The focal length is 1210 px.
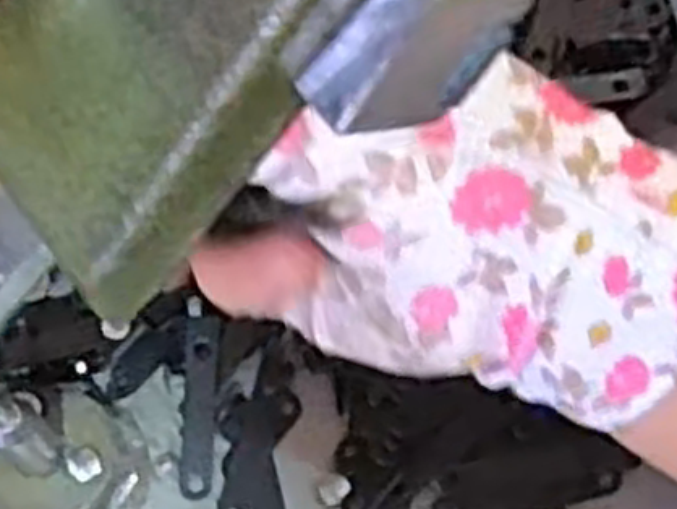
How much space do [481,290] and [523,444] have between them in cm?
8.6

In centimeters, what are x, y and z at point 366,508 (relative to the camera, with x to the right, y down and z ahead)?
(0.7, 6.6, 30.9)

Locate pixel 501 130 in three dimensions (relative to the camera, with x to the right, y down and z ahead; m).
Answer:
(0.031, -0.023, 0.238)

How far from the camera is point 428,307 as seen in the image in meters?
0.250

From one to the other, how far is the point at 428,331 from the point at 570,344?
0.029 m

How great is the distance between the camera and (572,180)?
0.239 m

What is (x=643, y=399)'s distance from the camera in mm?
257

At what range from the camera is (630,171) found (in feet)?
0.807

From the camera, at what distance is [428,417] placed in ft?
1.040

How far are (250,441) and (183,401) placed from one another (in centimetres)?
2.1

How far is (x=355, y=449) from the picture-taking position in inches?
12.41

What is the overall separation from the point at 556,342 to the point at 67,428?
133 mm

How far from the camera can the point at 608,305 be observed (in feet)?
0.805

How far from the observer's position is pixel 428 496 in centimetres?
31.4

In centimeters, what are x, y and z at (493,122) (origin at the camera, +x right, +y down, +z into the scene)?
(2.9, -2.5, 23.8)

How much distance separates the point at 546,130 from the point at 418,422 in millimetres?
103

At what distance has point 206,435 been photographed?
1.050 ft
